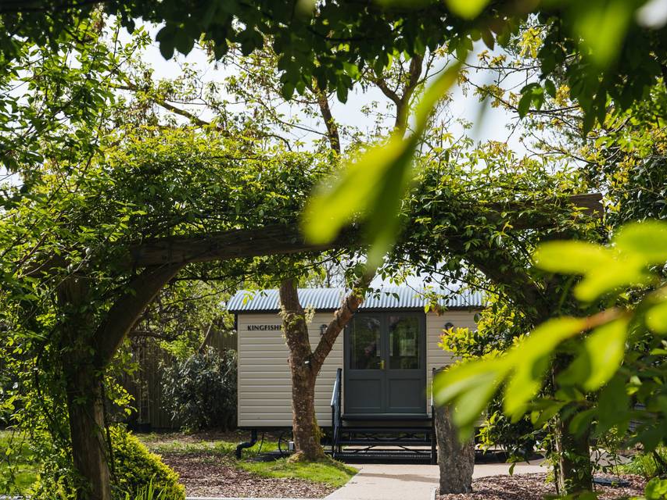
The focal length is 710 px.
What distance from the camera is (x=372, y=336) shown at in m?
13.7

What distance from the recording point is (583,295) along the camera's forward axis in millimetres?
377

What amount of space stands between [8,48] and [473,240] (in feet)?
10.6

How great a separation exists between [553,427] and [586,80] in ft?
14.1

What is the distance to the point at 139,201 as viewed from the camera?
16.1 ft

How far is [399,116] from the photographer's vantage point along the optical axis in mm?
9155

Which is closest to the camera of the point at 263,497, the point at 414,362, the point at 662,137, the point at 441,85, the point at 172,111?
the point at 441,85

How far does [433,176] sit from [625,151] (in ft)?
4.29

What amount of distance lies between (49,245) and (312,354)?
6.82m

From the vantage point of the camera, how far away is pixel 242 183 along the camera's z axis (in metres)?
5.22

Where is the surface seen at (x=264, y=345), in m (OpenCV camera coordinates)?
(-1.39, 1.93, 14.32)

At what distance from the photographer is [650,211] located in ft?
13.8

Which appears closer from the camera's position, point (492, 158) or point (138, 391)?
point (492, 158)

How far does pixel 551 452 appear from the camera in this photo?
5.15 metres

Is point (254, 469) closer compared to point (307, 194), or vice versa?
point (307, 194)

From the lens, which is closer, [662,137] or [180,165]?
[662,137]

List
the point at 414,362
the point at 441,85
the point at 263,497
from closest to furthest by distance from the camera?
the point at 441,85 < the point at 263,497 < the point at 414,362

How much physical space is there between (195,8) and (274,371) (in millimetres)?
12896

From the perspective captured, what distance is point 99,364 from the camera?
5.36 meters

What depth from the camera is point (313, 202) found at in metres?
0.33

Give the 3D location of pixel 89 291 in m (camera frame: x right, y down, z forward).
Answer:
(-1.79, 0.30, 5.23)

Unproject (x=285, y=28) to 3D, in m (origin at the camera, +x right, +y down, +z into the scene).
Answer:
(-0.12, -0.56, 1.80)

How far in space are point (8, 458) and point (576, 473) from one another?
13.6ft
